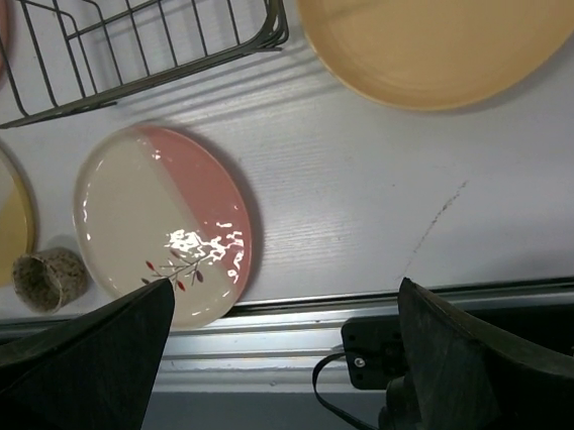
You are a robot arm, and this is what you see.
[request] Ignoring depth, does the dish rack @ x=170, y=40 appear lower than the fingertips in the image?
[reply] no
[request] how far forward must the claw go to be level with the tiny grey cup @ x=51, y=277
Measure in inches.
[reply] approx. 7.2 inches
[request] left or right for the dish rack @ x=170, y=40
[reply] left
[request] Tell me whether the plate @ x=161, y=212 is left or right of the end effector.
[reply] left
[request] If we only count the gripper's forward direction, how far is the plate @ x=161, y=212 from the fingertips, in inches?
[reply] approx. 7.6 inches
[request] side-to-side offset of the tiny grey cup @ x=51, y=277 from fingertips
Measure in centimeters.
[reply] left 28.9 centimeters
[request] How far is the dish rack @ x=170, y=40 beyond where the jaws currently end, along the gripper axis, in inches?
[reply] approx. 10.8 inches
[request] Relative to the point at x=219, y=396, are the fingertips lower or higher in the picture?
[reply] higher
